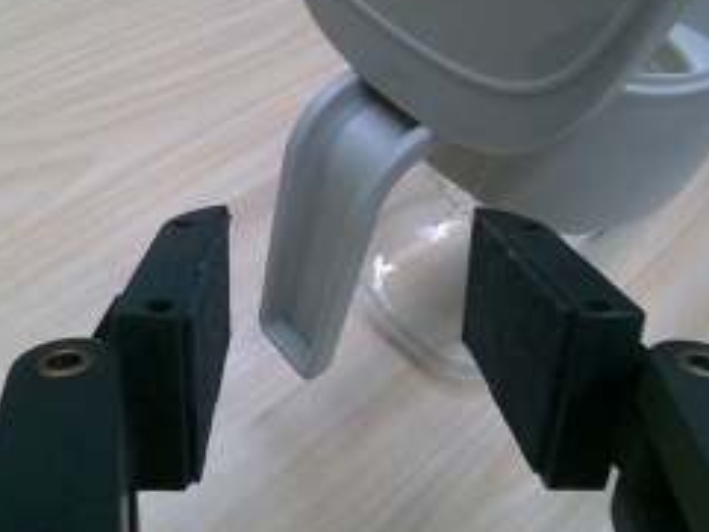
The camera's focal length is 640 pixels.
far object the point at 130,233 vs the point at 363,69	the point at 130,233
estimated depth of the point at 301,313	14.4 cm
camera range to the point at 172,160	22.9 cm
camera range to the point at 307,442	17.0 cm
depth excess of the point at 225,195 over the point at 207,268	13.0 cm
